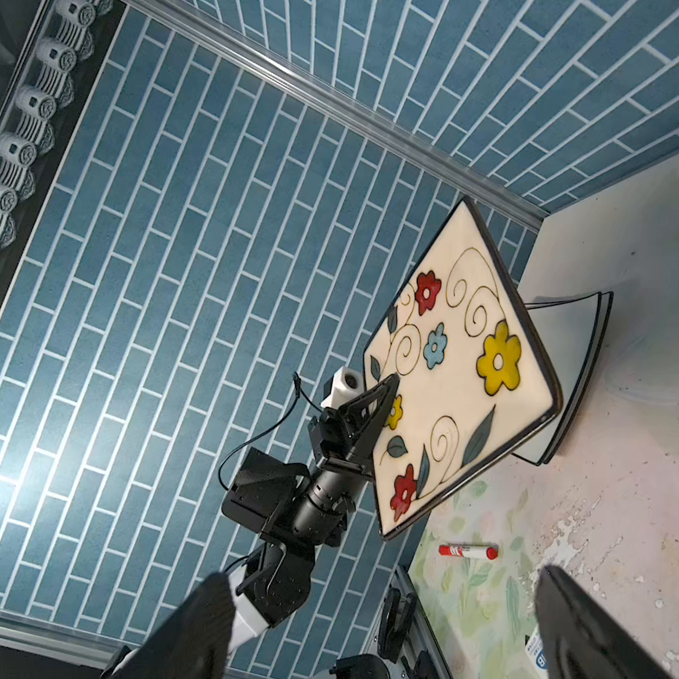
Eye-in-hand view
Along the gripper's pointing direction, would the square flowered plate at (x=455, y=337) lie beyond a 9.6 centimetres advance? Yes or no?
Yes
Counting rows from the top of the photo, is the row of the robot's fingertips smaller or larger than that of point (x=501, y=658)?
Smaller
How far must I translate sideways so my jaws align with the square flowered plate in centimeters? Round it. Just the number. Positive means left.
-6
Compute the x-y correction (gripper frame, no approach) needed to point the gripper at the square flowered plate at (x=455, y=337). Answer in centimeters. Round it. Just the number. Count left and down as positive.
(-6, 3)
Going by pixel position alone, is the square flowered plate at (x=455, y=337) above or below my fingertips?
Above
